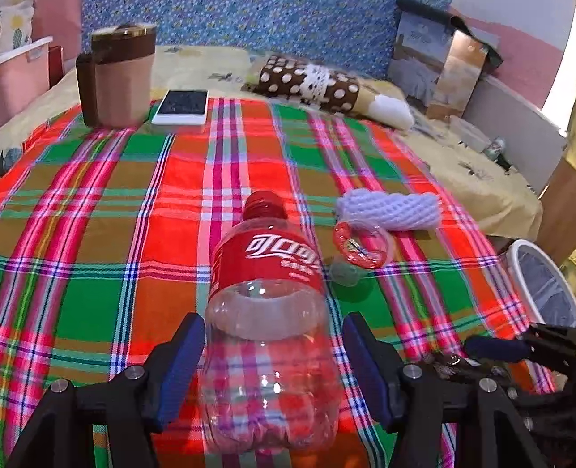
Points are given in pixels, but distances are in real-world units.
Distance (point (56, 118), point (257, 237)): 419 mm
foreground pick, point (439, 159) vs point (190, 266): Point (190, 266)
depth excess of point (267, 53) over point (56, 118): 849 mm
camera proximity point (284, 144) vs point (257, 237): Point (257, 237)
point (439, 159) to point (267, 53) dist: 950 mm
